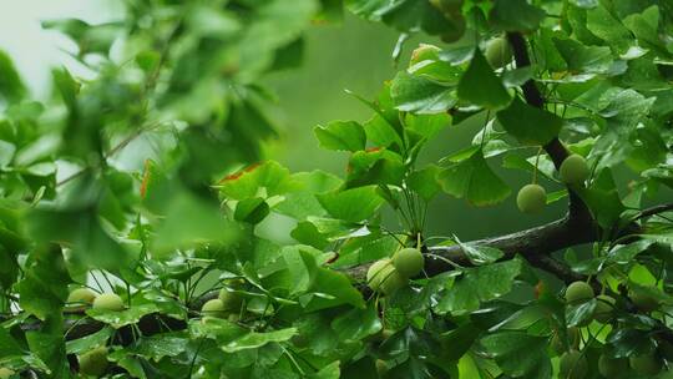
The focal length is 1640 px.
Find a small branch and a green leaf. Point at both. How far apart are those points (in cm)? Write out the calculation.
Small branch: at (537, 102), depth ≈ 101.6 cm
Green leaf: at (479, 287), depth ≈ 105.6 cm
Gap across the image ≈ 12.1 cm
Depth gap = 105.6 - 101.6 = 4.0 cm
Distance = sqrt(gap across the image^2 + depth gap^2) = sqrt(12.1^2 + 4.0^2) = 12.7 cm
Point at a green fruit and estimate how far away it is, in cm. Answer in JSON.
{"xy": [384, 277], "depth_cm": 109.4}
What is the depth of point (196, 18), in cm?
68.9
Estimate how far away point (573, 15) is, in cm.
114.9
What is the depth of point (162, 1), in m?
0.730
